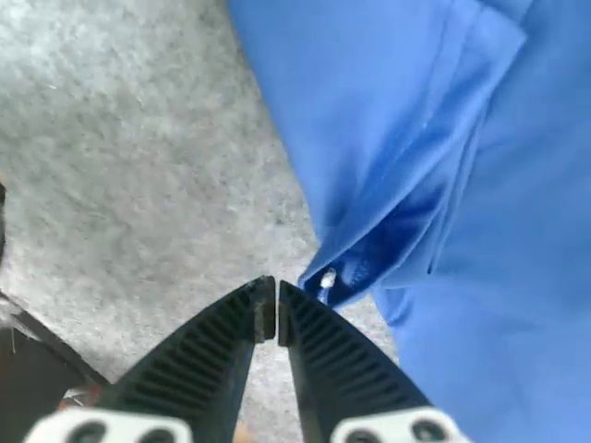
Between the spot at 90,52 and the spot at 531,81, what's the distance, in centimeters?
13.5 cm

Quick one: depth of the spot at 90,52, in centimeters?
13.1 cm

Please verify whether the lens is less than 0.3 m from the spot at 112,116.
yes

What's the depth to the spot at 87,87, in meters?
0.137 m

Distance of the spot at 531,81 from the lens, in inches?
4.9 in

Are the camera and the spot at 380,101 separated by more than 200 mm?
no

